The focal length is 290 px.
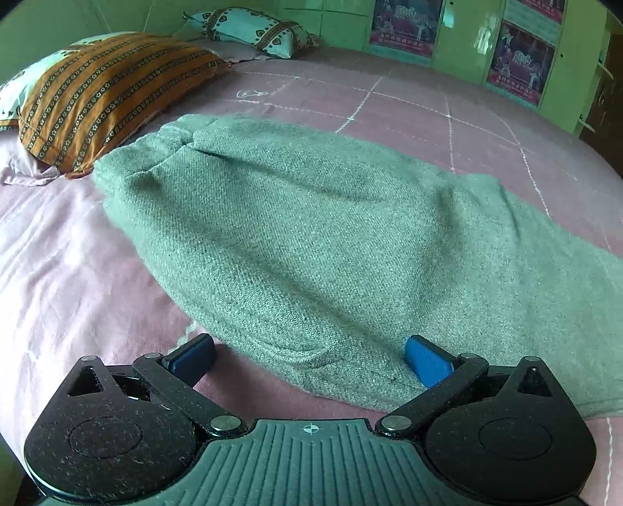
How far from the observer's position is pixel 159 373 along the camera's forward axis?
80 millimetres

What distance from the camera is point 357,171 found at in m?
0.226

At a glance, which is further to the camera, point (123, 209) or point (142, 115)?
point (142, 115)

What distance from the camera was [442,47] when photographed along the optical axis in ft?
4.008

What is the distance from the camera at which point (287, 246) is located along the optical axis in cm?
17.8

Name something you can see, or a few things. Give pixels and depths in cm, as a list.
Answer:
- light patterned pillow (253,30): 60.9 cm
- pink bedsheet (70,272): 15.2 cm
- orange striped pillow (104,97): 24.3 cm

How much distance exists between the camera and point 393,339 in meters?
0.141

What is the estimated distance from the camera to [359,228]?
0.193m

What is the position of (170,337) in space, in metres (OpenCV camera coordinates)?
(-0.072, 0.035, 0.135)

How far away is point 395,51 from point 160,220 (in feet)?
6.091

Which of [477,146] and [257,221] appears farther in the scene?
[477,146]

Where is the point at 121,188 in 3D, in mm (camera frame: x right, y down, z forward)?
(-118, -50, 149)

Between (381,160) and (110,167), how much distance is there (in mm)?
227

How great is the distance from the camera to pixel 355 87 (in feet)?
1.566

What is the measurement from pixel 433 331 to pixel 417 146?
10.70 inches

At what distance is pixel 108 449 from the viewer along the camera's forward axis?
0.042 meters

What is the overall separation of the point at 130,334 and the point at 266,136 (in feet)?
0.574

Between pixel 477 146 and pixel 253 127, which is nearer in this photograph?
pixel 253 127
